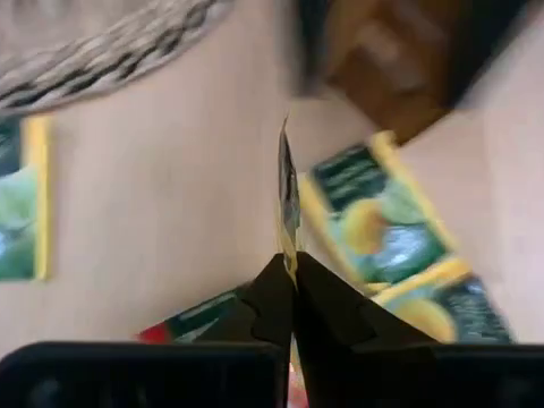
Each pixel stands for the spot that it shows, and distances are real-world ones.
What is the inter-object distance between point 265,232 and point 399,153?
9.1 cm

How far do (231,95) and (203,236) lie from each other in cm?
7.8

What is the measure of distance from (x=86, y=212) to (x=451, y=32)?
17.6cm

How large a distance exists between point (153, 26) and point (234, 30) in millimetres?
45

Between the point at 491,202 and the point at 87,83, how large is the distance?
0.753 feet

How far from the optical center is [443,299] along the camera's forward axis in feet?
0.605

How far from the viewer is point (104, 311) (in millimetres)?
160

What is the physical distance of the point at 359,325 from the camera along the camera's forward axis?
6.4cm

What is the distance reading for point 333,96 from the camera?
21.2 cm

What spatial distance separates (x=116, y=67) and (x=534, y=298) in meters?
0.257

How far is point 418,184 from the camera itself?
0.684 ft

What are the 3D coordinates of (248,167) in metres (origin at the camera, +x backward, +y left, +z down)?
(-0.191, 0.012, -0.019)

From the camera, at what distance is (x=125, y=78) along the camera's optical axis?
187mm

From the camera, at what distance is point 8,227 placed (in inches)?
6.19

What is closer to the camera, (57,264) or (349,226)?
(57,264)

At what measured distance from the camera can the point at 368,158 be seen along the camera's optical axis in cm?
20.1

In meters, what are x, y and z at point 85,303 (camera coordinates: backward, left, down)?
(-0.159, 0.083, 0.044)

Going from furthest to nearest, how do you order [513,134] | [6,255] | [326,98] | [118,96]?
1. [513,134]
2. [326,98]
3. [118,96]
4. [6,255]

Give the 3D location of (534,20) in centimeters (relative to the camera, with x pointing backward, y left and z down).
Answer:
(-25.9, -18.1, -12.6)

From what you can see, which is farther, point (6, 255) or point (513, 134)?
point (513, 134)

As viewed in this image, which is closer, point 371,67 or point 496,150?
point 371,67

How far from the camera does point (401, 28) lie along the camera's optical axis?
161mm

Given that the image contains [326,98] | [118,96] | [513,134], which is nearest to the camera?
[118,96]
